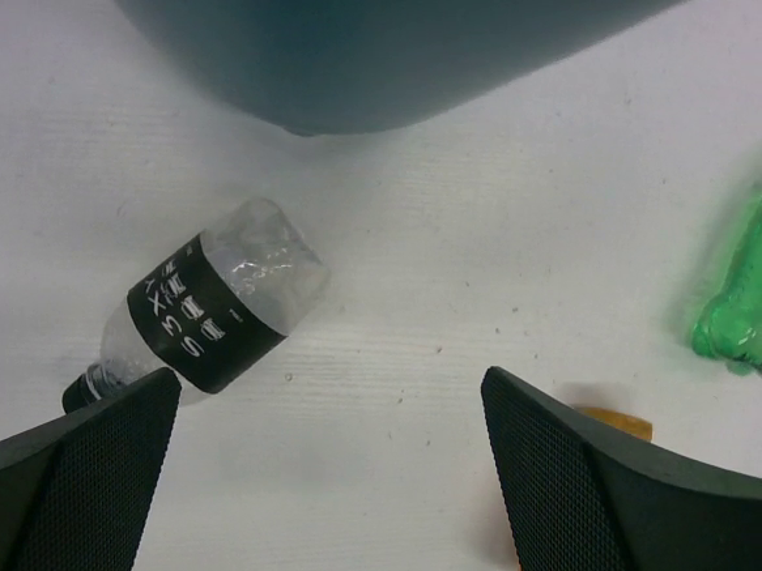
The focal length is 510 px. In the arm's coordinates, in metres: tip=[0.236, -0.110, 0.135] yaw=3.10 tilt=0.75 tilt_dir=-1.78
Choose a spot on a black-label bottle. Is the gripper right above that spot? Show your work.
Black-label bottle: at (207, 328)
Going straight down, the gripper lands at: (295, 337)
Error right in the picture ≈ -0.041 m
Error up in the picture ≈ 0.013 m
Picture right, in the arm's axes = (cos(yaw), sin(yaw)) = (cos(3.10), sin(3.10)) = (-0.999, 0.042)
Picture up, in the arm's axes = (-sin(yaw), cos(yaw)) = (-0.042, -0.999)
Move = error right × picture right + error up × picture up = -0.041 × (-0.999, 0.042) + 0.013 × (-0.042, -0.999) = (0.040, -0.015) m
Goal = tip + move = (0.236, -0.110) + (0.040, -0.015) = (0.276, -0.125) m
Length of the move = √(0.040² + (-0.015)²) = 0.043 m
Lined up (within 0.02 m)? 0.043 ≥ 0.02, so no
